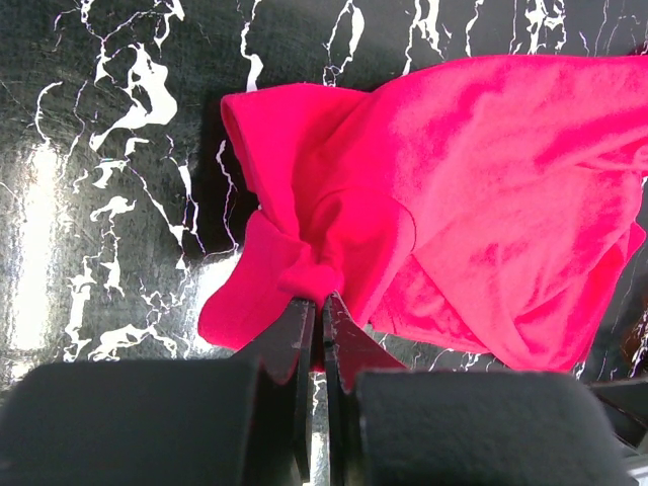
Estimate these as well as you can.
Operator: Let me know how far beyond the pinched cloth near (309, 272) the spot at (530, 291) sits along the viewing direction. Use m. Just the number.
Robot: 0.211
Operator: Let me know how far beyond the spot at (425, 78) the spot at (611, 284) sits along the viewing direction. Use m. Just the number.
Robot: 0.166
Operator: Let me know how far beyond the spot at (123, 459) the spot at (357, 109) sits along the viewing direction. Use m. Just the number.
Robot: 0.189
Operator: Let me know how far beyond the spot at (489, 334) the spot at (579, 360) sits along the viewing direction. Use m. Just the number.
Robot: 0.092
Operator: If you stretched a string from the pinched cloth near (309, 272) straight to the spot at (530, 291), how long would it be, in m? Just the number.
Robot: 0.287
